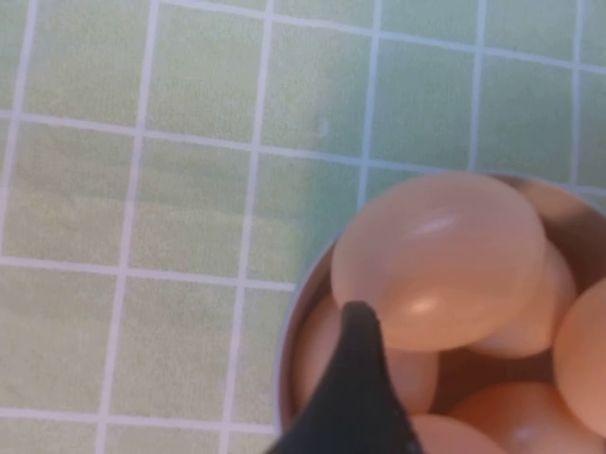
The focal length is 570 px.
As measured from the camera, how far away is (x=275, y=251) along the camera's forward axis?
0.657 ft

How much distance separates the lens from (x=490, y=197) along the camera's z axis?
13.6 cm

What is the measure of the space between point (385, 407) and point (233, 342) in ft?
0.41

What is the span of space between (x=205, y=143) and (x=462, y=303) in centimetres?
10.9

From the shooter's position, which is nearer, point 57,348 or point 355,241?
point 355,241

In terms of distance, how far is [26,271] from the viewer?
189 millimetres

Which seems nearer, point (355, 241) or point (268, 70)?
point (355, 241)

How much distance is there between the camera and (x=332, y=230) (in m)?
0.20

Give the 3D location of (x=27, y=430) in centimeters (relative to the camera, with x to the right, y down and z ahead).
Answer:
(-8.5, 6.3, 18.4)

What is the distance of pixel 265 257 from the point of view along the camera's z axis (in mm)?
200

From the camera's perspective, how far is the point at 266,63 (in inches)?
8.13

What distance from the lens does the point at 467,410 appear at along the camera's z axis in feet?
0.57

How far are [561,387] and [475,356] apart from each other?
0.03 metres

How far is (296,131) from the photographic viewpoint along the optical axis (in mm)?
206

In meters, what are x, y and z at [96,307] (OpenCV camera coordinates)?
(-0.066, 0.025, 0.191)

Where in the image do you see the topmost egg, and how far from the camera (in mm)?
(437,260), 131 mm

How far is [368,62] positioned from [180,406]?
13.9 cm

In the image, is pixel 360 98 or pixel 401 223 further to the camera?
pixel 360 98
